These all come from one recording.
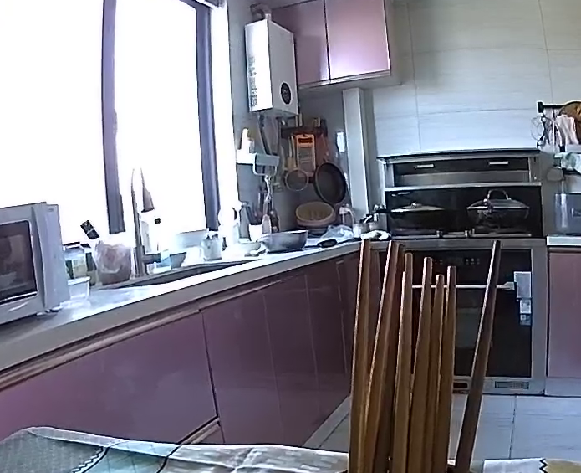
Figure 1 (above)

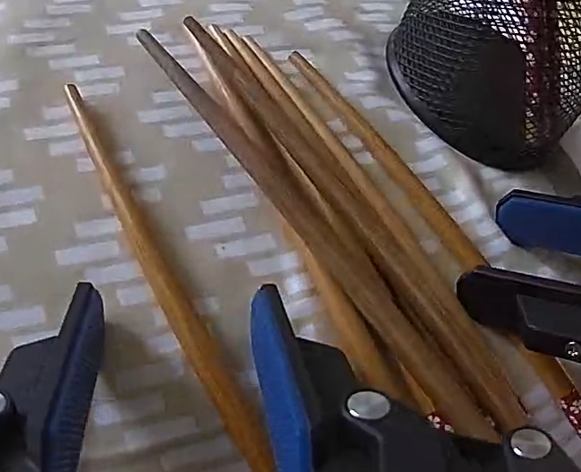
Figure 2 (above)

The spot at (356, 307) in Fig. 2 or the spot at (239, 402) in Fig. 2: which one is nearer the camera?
The spot at (239, 402) in Fig. 2
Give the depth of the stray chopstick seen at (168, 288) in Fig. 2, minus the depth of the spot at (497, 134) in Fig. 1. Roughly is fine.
-2.7m
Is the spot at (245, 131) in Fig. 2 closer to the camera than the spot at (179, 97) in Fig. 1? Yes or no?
Yes
